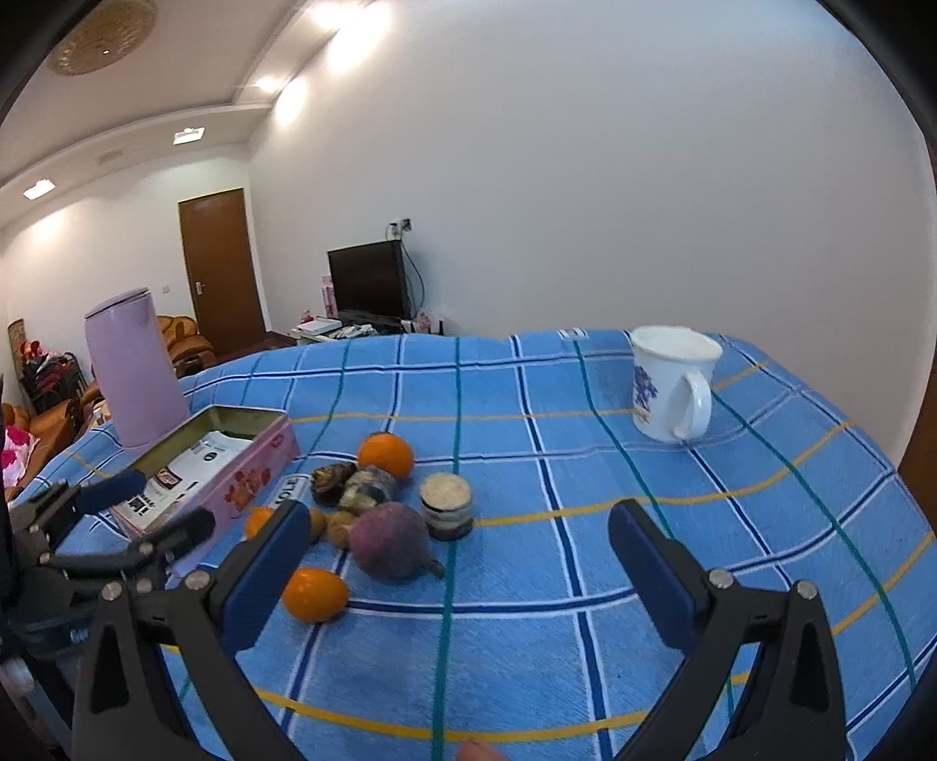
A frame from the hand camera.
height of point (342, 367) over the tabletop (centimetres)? 3.9
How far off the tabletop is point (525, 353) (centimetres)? 4.6
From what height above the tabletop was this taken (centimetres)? 19.0
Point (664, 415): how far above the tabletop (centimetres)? 2.8
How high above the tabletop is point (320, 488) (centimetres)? 1.6
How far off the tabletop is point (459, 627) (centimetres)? 0.0
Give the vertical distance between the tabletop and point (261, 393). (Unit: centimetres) 2.4
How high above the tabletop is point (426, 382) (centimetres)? 2.1
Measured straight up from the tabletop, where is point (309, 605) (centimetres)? 1.8
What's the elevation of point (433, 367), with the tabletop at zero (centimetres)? 3.4
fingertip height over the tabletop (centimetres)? 10.0
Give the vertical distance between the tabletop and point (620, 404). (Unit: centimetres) 0.0
